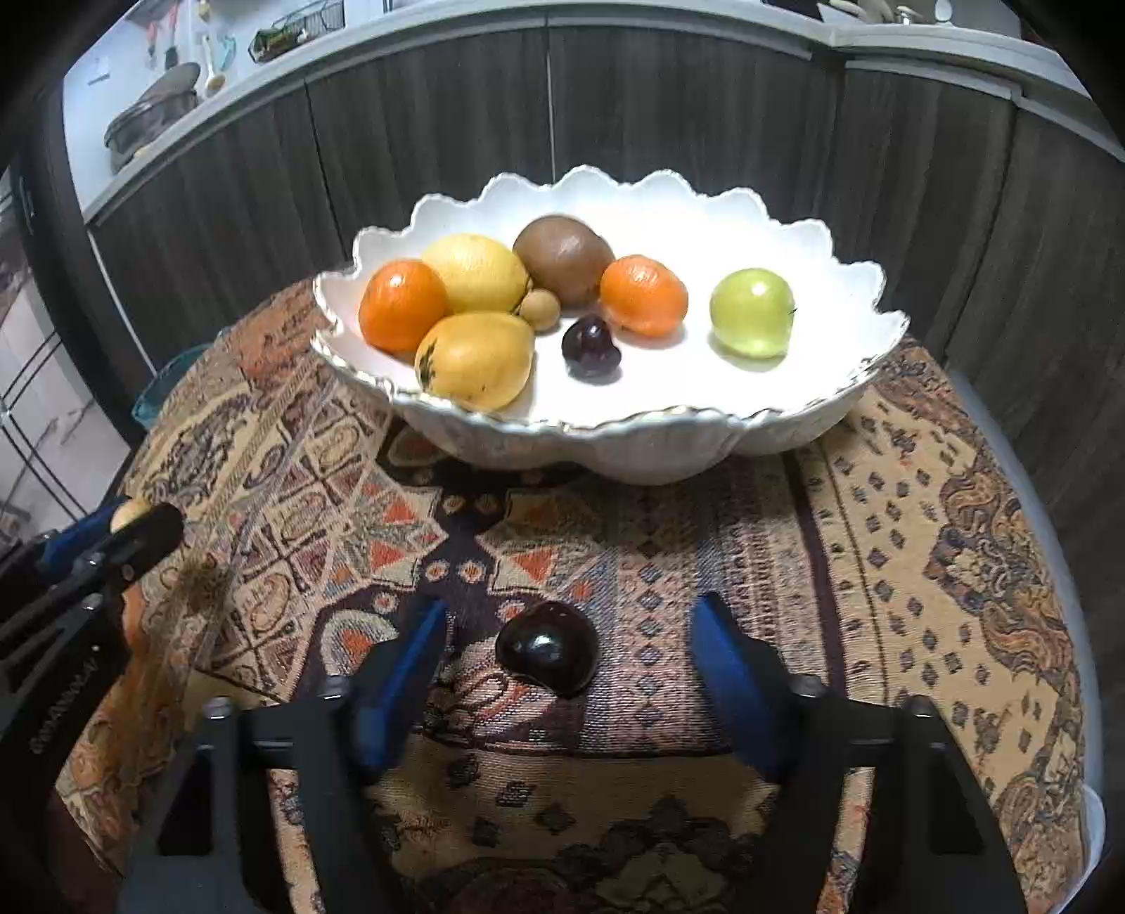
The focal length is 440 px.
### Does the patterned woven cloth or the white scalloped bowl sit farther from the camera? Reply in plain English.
Of the pair the patterned woven cloth and the white scalloped bowl, the one farther out is the patterned woven cloth.

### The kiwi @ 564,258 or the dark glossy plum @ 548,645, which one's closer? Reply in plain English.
Of the dark glossy plum @ 548,645 and the kiwi @ 564,258, nearest the camera position is the dark glossy plum.

